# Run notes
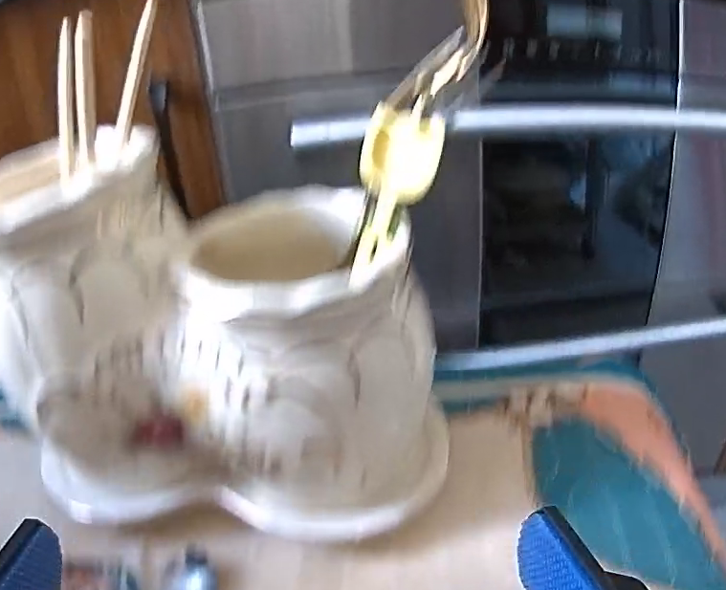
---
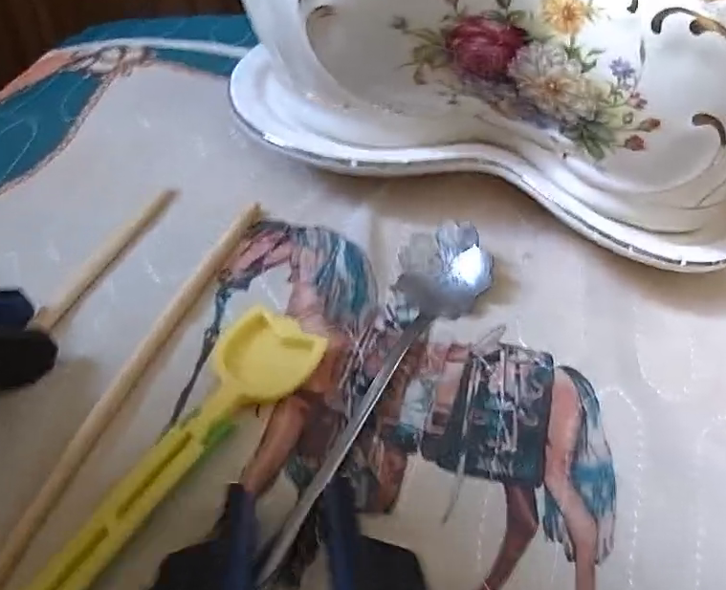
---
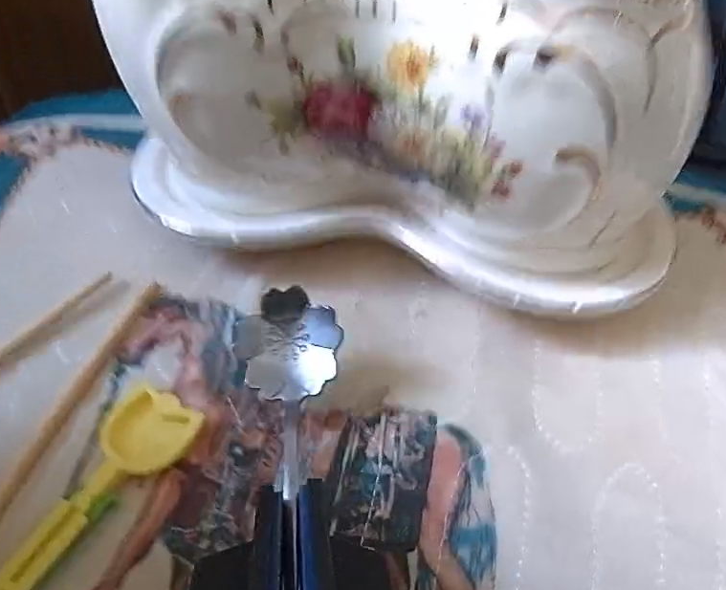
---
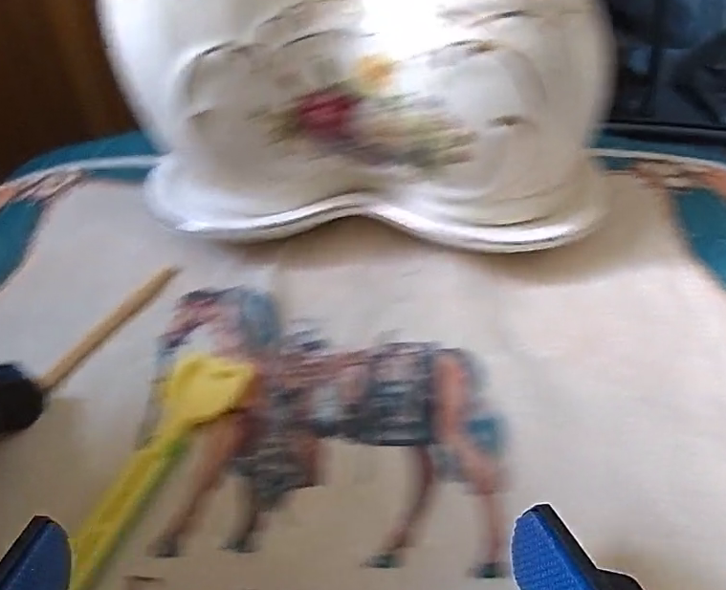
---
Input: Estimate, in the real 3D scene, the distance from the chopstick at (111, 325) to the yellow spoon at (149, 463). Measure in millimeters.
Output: 71 mm
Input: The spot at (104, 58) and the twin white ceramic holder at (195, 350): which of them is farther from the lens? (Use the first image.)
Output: the spot at (104, 58)
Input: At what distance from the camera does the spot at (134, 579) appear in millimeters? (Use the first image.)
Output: 207 mm
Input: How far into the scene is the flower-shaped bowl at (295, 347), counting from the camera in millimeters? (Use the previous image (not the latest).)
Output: 139 mm
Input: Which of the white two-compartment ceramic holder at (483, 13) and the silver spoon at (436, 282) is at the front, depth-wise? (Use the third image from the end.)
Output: the white two-compartment ceramic holder
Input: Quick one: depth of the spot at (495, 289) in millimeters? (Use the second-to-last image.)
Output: 159 mm
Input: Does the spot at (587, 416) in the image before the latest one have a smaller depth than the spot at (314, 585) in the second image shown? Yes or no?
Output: no
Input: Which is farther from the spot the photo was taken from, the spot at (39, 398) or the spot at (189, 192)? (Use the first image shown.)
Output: the spot at (189, 192)
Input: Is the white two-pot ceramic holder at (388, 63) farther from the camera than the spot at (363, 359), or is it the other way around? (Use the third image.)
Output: the spot at (363, 359)
